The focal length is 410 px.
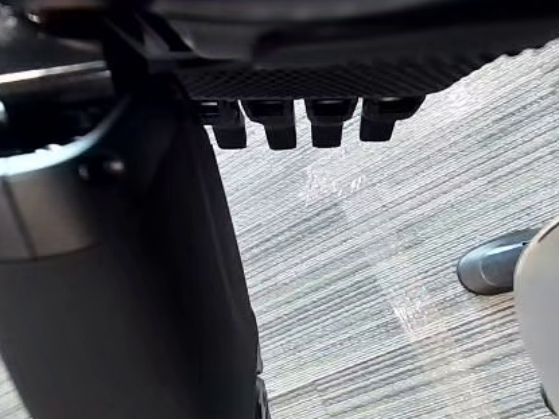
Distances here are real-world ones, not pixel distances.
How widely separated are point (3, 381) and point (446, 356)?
82.6cm

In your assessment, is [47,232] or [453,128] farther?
[453,128]

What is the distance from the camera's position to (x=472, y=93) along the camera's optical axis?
1.748 ft

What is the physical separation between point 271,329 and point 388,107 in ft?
1.836

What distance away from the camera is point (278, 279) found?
0.621 meters

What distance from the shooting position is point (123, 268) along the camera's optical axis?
0.046 m

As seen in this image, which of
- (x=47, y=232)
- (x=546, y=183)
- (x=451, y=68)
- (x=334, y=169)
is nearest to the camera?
(x=47, y=232)

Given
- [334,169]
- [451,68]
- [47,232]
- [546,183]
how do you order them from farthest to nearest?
[334,169] > [546,183] > [451,68] > [47,232]

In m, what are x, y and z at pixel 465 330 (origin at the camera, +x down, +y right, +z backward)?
(0.156, 0.240, -0.530)

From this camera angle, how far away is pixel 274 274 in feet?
2.047

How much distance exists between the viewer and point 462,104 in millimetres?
537

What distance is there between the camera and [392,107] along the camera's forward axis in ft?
0.344

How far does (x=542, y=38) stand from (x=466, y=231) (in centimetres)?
52.8

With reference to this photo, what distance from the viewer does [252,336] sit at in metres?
0.082

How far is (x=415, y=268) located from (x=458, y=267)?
5.4 centimetres

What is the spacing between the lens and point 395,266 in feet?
1.845

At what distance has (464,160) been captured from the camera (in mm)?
535

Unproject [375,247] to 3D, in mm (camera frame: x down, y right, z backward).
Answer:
(53, 134, -572)

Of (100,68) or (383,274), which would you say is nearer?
(100,68)

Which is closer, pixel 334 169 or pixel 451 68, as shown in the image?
pixel 451 68

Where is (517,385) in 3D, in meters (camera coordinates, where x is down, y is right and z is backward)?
(0.219, 0.296, -0.510)

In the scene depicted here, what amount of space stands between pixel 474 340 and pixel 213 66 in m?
0.567

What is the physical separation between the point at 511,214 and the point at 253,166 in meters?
0.365
